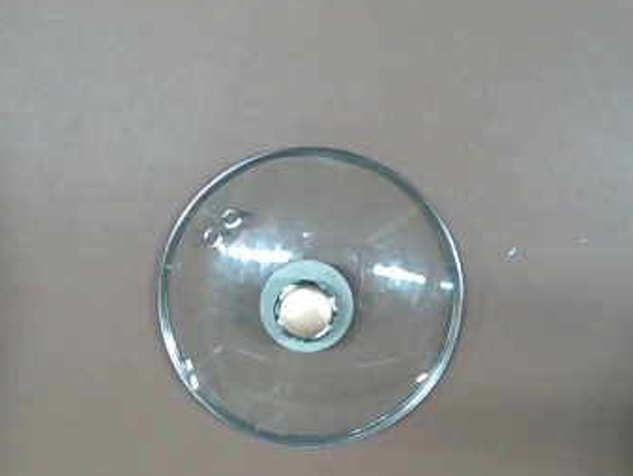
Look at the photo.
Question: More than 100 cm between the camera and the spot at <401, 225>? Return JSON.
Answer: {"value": false}

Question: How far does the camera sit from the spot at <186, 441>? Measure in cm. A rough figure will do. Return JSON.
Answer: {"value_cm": 58}

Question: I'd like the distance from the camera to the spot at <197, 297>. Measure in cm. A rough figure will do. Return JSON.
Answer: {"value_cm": 58}

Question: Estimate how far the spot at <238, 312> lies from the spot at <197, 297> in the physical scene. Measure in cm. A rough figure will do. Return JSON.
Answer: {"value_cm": 4}

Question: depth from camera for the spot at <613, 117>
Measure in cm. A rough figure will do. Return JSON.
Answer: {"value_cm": 58}

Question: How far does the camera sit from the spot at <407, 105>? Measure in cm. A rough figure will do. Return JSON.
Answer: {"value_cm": 58}

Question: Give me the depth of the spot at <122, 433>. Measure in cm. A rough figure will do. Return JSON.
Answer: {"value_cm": 58}

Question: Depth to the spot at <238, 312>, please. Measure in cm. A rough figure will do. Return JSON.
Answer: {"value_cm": 58}

